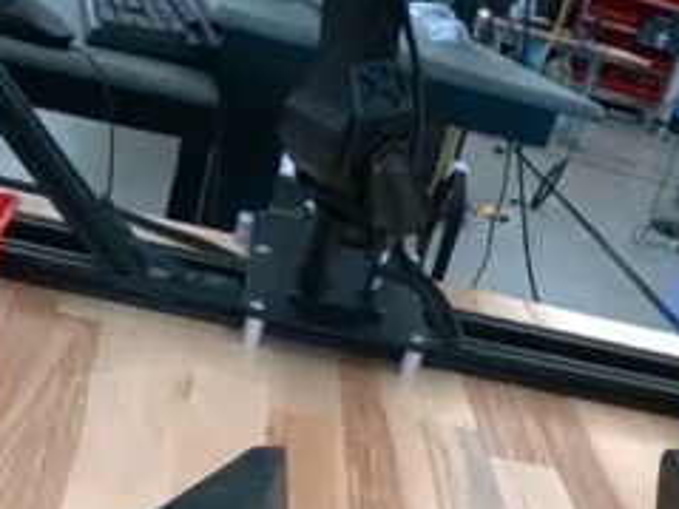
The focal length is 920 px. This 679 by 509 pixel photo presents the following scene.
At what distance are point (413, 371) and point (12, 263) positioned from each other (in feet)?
0.88

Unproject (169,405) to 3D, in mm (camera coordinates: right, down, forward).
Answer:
(-92, 83, 503)

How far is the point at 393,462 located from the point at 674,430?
24.5 cm

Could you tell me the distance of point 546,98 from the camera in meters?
1.08

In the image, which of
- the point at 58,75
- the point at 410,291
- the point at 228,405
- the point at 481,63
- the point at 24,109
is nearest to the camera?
the point at 228,405

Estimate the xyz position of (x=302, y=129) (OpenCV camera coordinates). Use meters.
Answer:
(-0.022, -0.077, 0.588)

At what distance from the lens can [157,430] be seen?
1.562ft

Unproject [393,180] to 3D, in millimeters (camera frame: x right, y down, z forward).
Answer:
(34, -45, 578)

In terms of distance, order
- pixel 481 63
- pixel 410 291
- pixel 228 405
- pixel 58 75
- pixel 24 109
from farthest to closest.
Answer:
pixel 481 63, pixel 58 75, pixel 410 291, pixel 24 109, pixel 228 405

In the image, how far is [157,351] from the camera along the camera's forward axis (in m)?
0.56

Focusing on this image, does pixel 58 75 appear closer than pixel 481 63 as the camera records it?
Yes

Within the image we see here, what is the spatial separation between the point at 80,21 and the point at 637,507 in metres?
0.86

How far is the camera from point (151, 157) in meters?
1.05

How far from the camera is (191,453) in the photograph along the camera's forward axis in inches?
18.27

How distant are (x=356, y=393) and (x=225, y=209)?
52.8 centimetres

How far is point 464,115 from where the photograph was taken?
1069 mm

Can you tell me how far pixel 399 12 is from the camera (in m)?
0.55

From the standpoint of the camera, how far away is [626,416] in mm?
632

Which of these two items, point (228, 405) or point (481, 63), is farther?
point (481, 63)

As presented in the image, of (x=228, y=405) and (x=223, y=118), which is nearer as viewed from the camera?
(x=228, y=405)

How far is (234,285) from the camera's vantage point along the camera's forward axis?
0.62 meters

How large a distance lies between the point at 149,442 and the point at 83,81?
59.9 centimetres

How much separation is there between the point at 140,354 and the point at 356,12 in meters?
0.24
